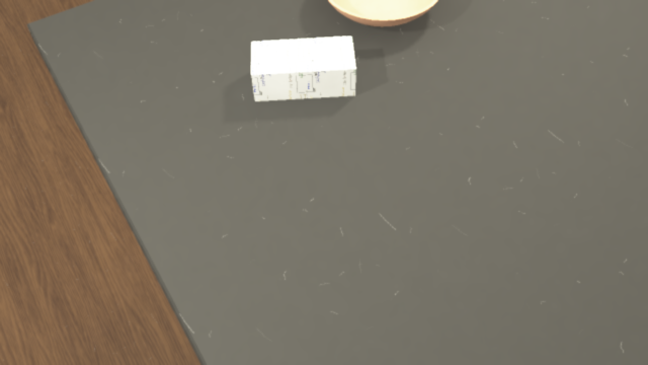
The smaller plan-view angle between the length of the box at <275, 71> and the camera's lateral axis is 3 deg.
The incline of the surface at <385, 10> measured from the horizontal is 0 deg.
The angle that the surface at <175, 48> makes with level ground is 0 deg.
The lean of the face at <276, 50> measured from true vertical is 90 deg.
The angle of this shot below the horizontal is 52 deg.
